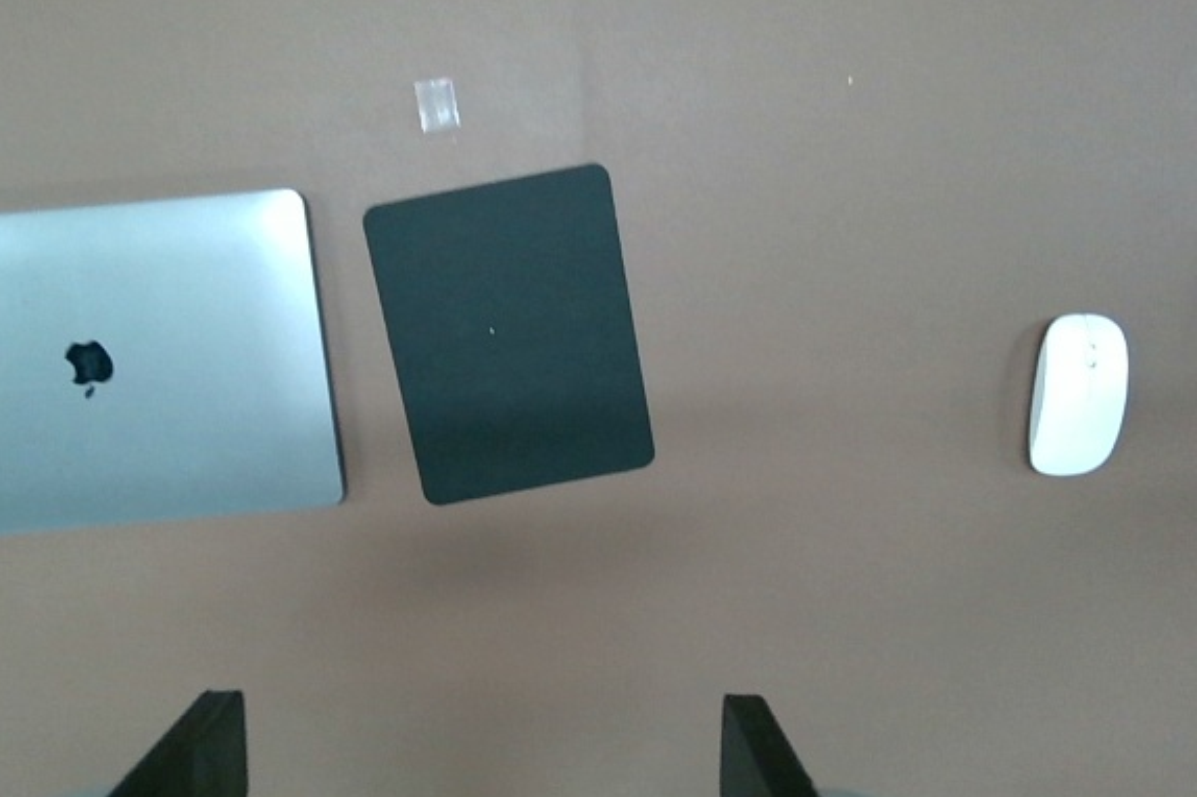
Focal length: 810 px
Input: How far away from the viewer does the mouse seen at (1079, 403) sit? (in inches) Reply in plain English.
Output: The z-distance from the camera to the mouse seen at (1079, 403) is 21.4 inches.
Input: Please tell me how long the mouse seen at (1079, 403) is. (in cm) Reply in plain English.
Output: Measured end to end, the mouse seen at (1079, 403) is approximately 11.3 centimeters.
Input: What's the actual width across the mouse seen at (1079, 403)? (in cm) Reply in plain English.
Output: The mouse seen at (1079, 403) is approximately 6.0 centimeters in width.
